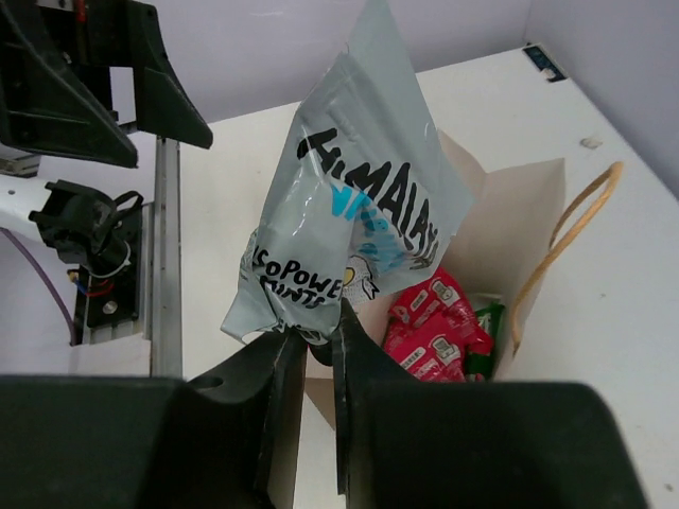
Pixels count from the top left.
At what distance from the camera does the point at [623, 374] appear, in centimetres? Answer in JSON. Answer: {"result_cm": 46}
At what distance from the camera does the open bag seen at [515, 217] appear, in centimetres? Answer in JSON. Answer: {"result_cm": 33}
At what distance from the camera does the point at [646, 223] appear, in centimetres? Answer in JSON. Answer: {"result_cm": 55}
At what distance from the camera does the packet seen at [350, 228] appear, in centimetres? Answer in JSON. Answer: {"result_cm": 11}
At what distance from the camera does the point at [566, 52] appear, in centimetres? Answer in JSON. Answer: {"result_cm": 72}
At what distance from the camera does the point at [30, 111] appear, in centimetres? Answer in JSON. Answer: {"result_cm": 26}
